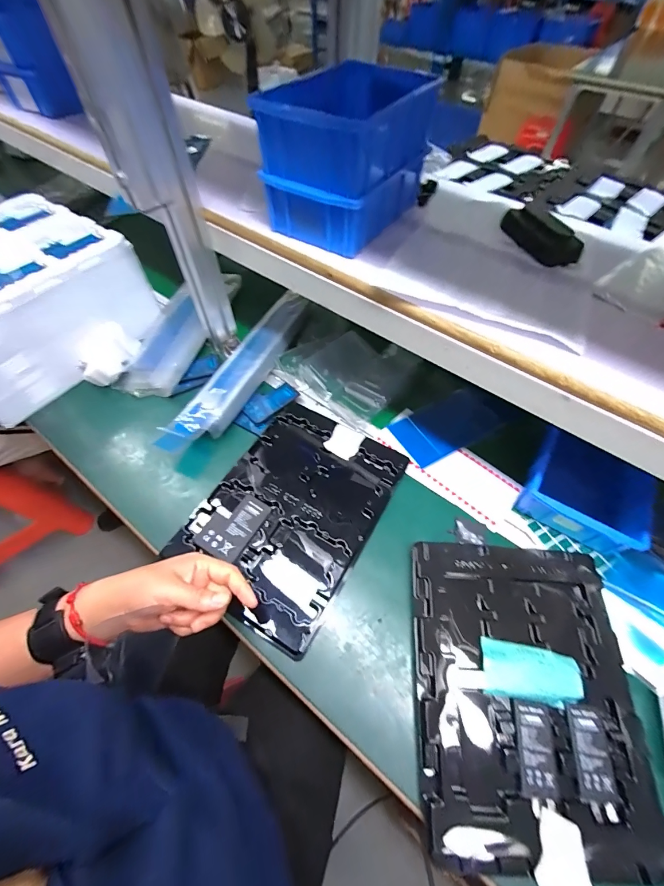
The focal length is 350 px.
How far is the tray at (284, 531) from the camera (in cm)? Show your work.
Edges: (336, 422), (229, 613)
Real size ≈ 29.5 cm
Size in pixels = √((336 − 229)² + (613 − 422)²) = 219 px
Distance = focal length × real size ÷ size in pixels = 350 × 29.5 ÷ 219 = 47.1 cm
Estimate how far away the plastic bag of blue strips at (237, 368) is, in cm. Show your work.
Edges: (307, 301), (172, 453)
Real size ≈ 34.4 cm
Size in pixels = √((307 − 172)² + (453 − 301)²) = 203 px
Distance = focal length × real size ÷ size in pixels = 350 × 34.4 ÷ 203 = 59.3 cm
